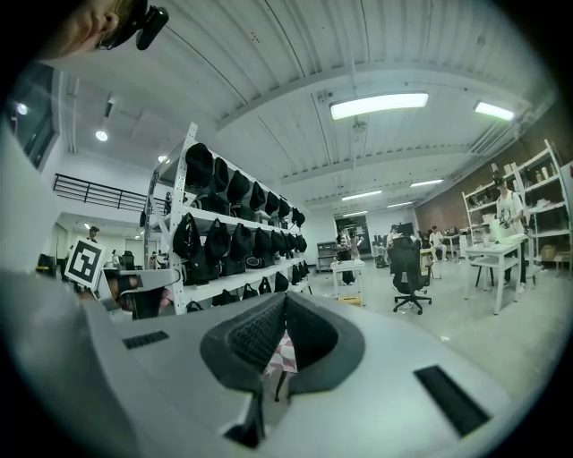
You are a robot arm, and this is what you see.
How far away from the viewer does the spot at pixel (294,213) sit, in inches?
78.6
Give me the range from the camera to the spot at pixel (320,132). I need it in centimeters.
183.5
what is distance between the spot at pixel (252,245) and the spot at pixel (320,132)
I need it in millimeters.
2023
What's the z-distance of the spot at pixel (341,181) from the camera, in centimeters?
352.0
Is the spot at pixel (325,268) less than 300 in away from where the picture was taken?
Yes.
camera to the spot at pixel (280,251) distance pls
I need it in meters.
1.444
